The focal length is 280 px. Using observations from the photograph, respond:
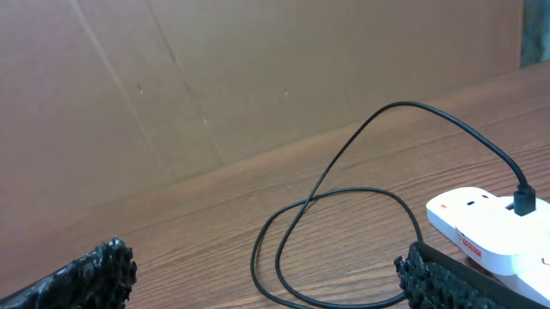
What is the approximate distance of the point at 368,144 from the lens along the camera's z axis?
1.676 feet

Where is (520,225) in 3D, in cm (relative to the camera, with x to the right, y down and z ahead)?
(19.1, 5.5, 21.2)

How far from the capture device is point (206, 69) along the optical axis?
580 millimetres

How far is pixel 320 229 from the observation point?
36.6 centimetres

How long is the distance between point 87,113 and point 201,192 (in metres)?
0.321

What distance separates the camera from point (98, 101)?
2.000ft

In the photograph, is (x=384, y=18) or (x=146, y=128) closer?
(x=384, y=18)

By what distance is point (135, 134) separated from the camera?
25.12 inches

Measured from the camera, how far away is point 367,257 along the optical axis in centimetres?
30.3

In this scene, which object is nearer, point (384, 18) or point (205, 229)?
point (205, 229)

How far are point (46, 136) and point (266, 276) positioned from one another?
63.5cm

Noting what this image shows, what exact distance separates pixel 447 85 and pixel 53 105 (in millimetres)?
857

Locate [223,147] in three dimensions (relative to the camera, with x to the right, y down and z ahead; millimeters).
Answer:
(-114, -14, 647)

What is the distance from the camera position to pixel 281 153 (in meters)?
0.610

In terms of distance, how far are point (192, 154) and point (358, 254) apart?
18.15 inches

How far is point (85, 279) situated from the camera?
0.229 ft

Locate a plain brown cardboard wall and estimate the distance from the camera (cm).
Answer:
(257, 77), 58.5 cm

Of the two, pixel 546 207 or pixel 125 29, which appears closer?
pixel 546 207
